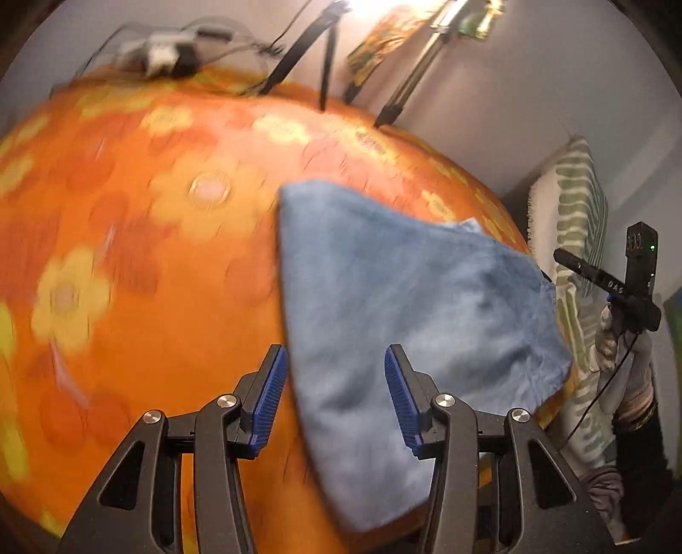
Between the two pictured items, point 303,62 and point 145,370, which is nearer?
point 145,370

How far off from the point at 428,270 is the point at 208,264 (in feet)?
0.614

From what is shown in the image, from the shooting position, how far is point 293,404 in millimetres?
136

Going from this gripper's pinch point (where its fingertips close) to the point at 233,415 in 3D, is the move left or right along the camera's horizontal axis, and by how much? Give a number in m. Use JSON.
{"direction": "left", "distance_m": 0.033}

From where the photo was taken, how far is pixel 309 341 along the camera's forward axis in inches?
5.84

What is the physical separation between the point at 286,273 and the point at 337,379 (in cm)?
7.3

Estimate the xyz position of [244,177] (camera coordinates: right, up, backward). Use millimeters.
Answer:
(-83, 94, -212)

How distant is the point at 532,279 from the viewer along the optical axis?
0.352 meters

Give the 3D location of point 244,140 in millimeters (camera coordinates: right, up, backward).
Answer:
(-100, 152, -241)

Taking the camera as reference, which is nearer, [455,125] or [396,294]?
[396,294]

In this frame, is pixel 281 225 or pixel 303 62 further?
pixel 303 62

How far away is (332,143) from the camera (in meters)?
0.318

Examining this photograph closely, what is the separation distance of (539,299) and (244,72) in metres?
0.662

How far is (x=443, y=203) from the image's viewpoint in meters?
0.389

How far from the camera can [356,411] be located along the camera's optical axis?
0.136 meters

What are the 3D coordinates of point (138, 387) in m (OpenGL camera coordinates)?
(-0.105, -0.056, -0.101)

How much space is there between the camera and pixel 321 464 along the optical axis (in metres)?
0.115

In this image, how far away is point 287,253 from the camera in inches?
6.79

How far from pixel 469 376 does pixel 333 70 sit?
549 millimetres

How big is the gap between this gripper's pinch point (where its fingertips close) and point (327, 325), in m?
0.027

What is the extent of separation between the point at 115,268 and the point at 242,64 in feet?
1.506

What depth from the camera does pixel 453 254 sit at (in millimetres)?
271

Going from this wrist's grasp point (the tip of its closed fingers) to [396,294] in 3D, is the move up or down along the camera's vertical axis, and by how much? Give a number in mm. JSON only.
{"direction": "up", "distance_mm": 25}

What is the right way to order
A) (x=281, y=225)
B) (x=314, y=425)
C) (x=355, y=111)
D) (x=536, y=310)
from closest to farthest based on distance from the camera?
(x=314, y=425), (x=281, y=225), (x=536, y=310), (x=355, y=111)

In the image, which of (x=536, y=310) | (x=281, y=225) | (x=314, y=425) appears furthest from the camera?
(x=536, y=310)

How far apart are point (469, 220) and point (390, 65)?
36.3cm

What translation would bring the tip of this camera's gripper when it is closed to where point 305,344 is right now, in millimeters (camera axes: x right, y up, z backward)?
(-18, -1, -16)
